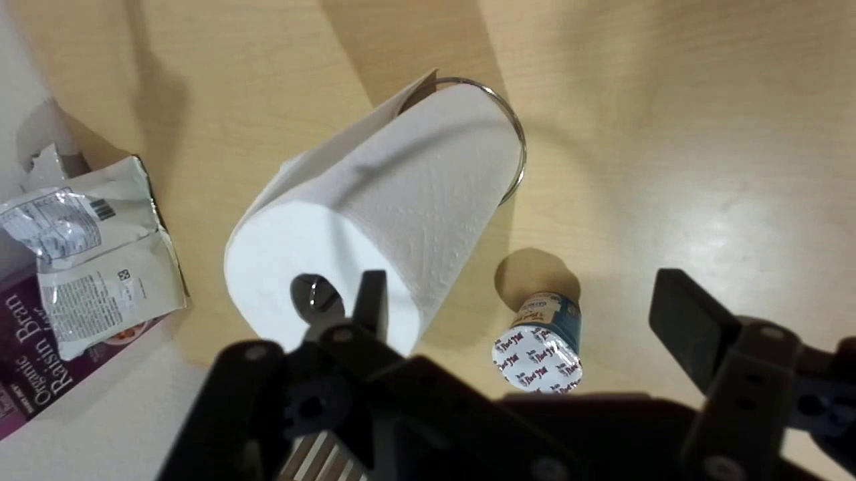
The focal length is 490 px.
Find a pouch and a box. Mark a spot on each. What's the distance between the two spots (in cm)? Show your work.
Pouch: pixel (110, 284), depth ≈ 77.1 cm
Box: pixel (40, 364), depth ≈ 75.6 cm
Difference in the image plane ≈ 15.5 cm
Depth difference = 77.1 − 75.6 = 1.5 cm
Distance = √(difference in the image plane² + depth difference²) = √(15.5² + 1.5²) = 15.6 cm
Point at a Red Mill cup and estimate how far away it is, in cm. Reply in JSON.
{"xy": [538, 357], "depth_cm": 52.5}
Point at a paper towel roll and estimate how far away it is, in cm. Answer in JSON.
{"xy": [384, 206], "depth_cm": 29.5}
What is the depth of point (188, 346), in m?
1.031
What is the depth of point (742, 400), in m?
0.088
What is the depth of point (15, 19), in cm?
74.5
